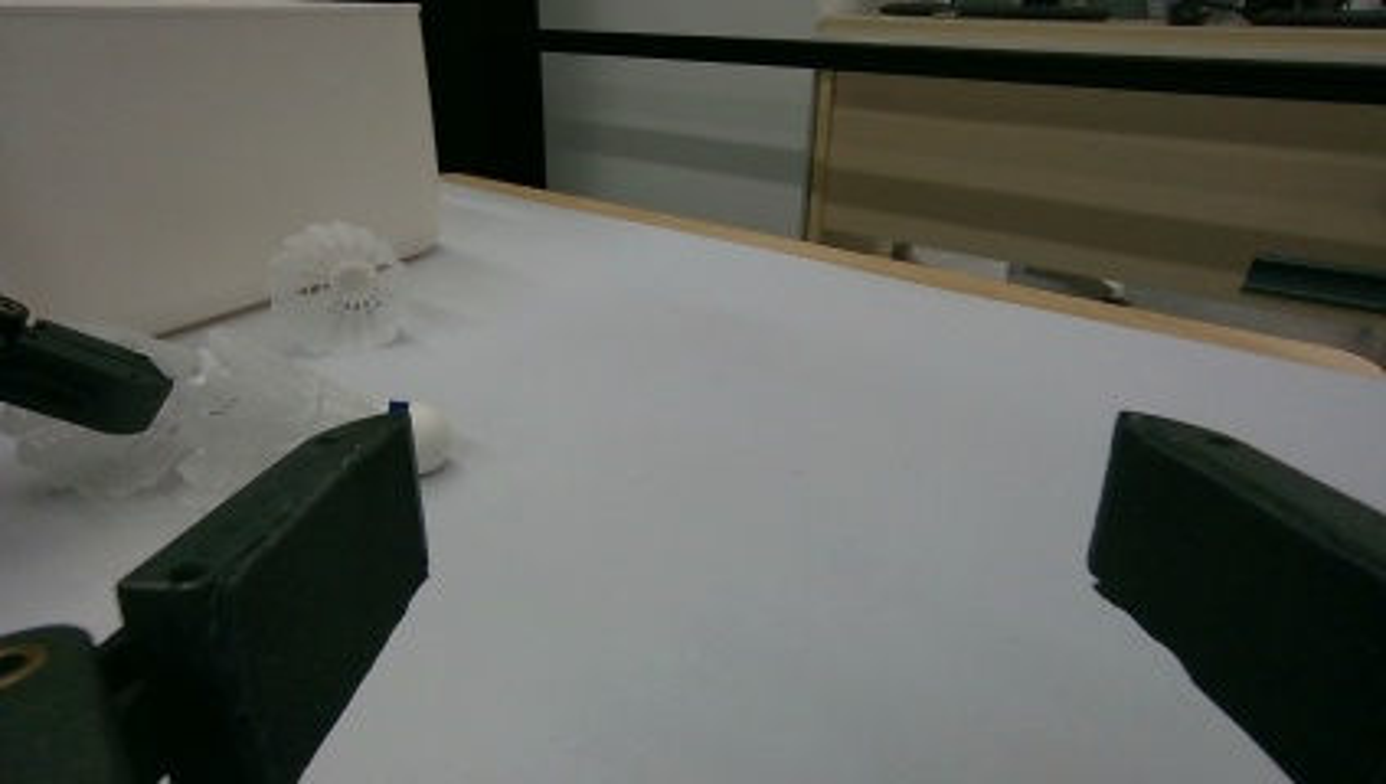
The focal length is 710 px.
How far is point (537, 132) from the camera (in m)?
1.598
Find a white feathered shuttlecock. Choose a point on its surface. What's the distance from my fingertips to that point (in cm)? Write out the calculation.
Where the fingertips would meet: pixel (747, 432), depth ~ 11.2 cm
White feathered shuttlecock: pixel (335, 269), depth ~ 33.4 cm
Forward = object depth - fingertip depth = 33.4 - 11.2 = 22.2 cm
Right of the fingertips ~ -17.7 cm
Down from the fingertips ~ -6.4 cm
Total distance = sqrt(forward**2 + right**2 + down**2) = sqrt(22.2**2 + (-17.7)**2 + (-6.4)**2) = 29.1 cm
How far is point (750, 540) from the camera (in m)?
0.226
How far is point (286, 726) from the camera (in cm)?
6.7
